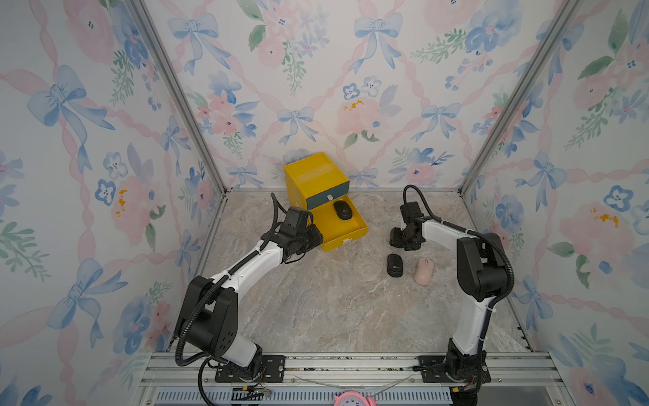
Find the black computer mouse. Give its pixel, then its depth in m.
(395, 262), 0.978 m
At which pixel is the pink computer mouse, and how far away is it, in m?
(423, 271), 0.942 m
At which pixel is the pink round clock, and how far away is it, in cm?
(347, 398), 69.1 cm
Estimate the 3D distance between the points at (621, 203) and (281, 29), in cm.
100.5
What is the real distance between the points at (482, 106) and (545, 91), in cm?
18.4
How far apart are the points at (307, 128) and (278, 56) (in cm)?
27.3
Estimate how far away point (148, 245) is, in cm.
75.3
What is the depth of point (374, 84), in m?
0.90
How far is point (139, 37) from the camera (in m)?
0.73
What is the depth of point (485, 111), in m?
0.97
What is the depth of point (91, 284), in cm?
56.6
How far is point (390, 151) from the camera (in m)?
1.11
